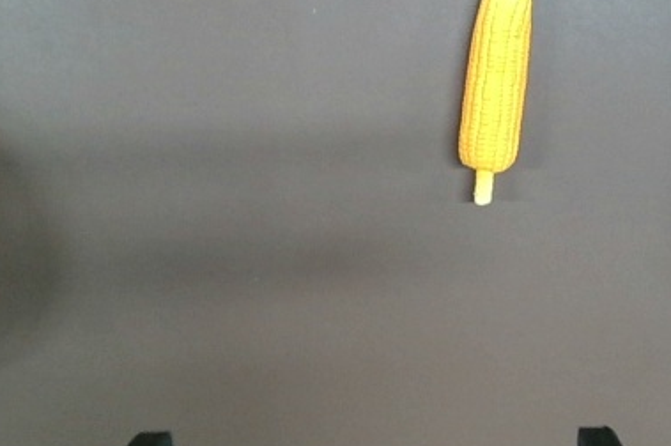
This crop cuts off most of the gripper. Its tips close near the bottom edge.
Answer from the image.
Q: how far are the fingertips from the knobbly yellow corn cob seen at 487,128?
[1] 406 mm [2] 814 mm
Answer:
[1] 406 mm
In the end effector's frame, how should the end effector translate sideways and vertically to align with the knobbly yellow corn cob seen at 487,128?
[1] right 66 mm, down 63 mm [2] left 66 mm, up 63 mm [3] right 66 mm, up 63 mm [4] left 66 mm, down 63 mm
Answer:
[3] right 66 mm, up 63 mm
